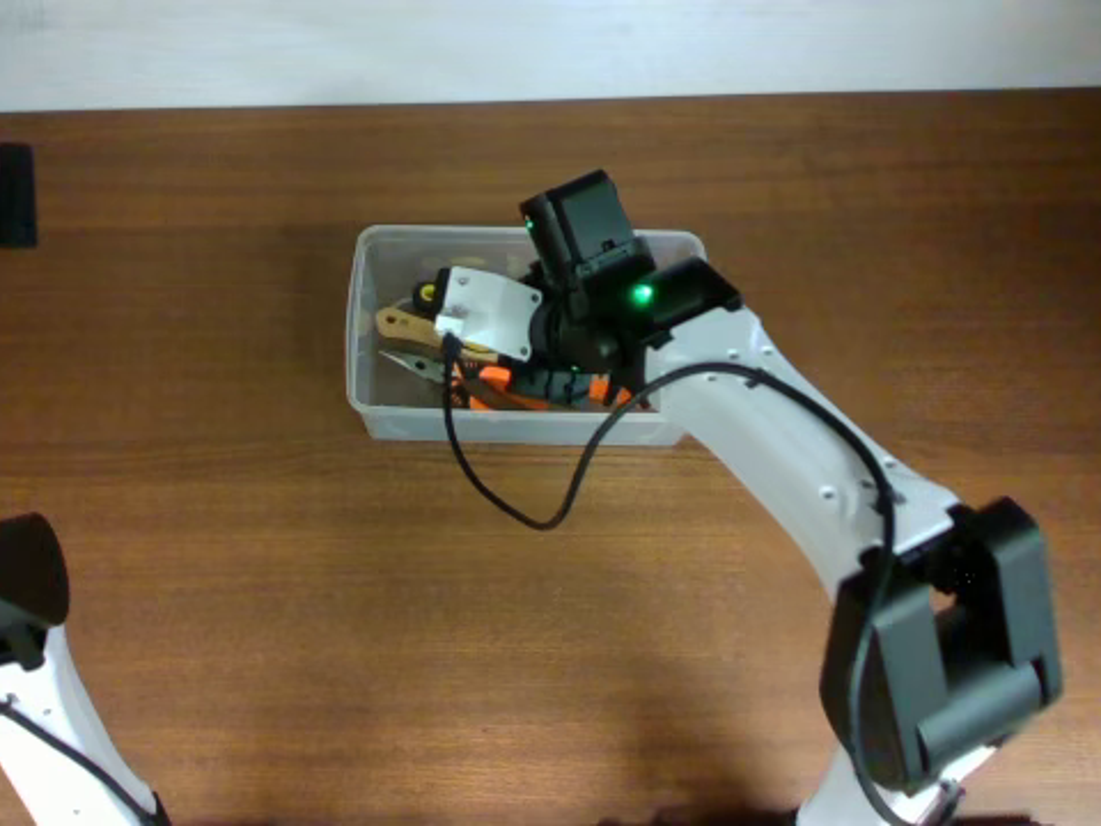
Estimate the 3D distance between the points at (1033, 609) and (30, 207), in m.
0.598
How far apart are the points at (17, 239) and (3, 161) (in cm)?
5.2
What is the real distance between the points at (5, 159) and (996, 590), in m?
0.616
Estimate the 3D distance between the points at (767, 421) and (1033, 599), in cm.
14.1
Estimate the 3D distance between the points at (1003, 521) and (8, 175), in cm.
59.1
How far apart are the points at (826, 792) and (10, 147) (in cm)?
64.4
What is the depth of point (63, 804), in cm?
61.9
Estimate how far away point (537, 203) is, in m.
0.665
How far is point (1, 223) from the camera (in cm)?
65.6
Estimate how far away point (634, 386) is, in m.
0.620
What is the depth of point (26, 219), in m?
0.659
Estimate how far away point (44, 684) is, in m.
0.570
